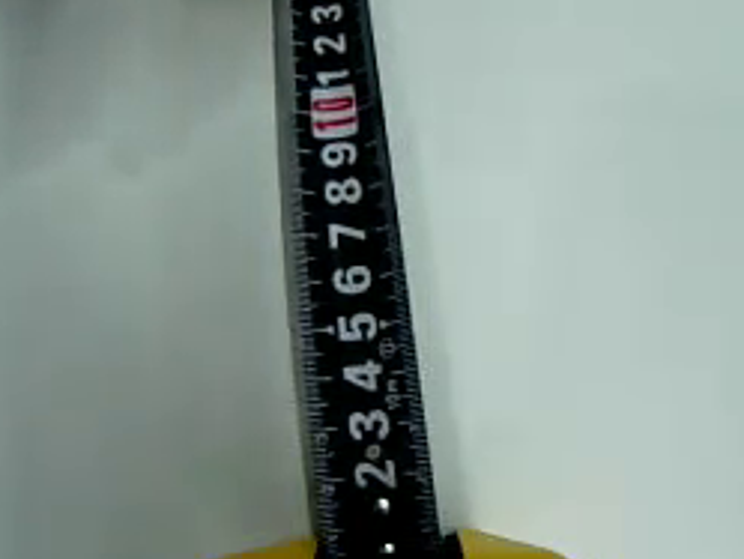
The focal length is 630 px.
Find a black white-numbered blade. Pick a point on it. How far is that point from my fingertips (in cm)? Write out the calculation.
Where the fingertips would meet: at (408, 524), depth ≈ 12.5 cm
Black white-numbered blade: at (363, 411), depth ≈ 11.6 cm
Ahead = object depth − fingertip depth = 11.6 − 12.5 = -0.9 cm
Right of the fingertips ≈ -0.9 cm
Down from the fingertips ≈ -2.9 cm
Total distance = √(ahead² + right² + down²) = √((-0.9)² + (-0.9)² + (-2.9)²) = 3.2 cm
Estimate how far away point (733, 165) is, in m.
0.148
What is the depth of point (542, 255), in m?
0.142
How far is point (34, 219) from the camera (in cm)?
14.9
